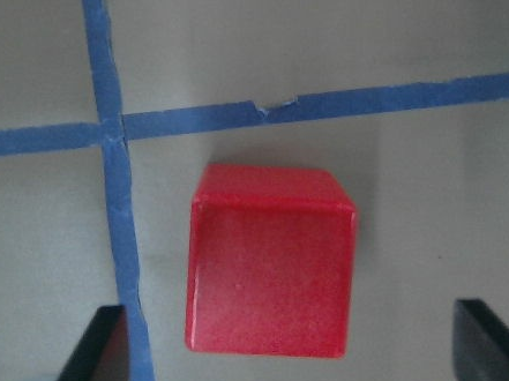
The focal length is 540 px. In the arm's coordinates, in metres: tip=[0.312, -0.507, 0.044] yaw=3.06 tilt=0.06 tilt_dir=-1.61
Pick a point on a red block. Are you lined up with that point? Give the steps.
Red block: at (271, 252)
Where the gripper would land: (286, 312)
Error right in the image ≈ -0.004 m
Error up in the image ≈ 0.019 m
Image right, in the arm's axes = (cos(yaw), sin(yaw)) = (cos(3.06), sin(3.06)) = (-0.997, 0.082)
Image up, in the arm's axes = (-sin(yaw), cos(yaw)) = (-0.082, -0.997)
Move = error right × image right + error up × image up = -0.004 × (-0.997, 0.082) + 0.019 × (-0.082, -0.997) = (0.002, -0.019) m
Target = tip + move = (0.312, -0.507) + (0.002, -0.019) = (0.314, -0.526) m
Distance to move = √(0.002² + (-0.019)²) = 0.019 m
Lined up (within 0.02 m)? 0.019 < 0.02, so yes
